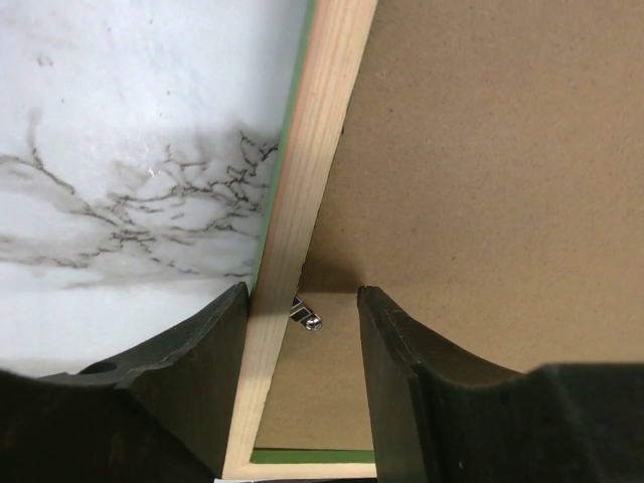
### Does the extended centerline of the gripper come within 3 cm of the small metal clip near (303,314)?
Yep

